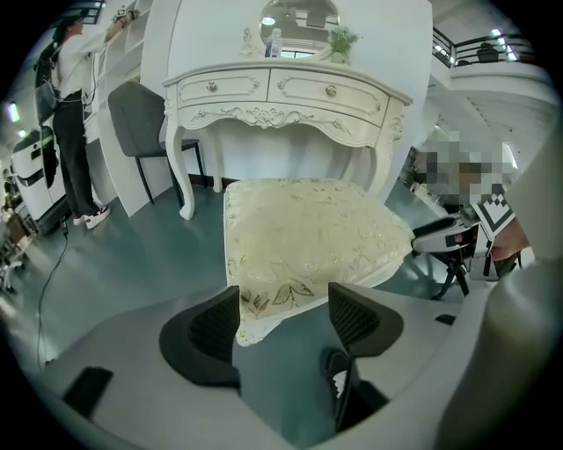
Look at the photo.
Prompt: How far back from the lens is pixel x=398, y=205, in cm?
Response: 149.8cm

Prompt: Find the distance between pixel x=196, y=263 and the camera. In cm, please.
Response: 54.5cm

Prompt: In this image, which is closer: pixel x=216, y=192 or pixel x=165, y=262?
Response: pixel x=165, y=262

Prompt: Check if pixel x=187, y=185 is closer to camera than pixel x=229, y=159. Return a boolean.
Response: true

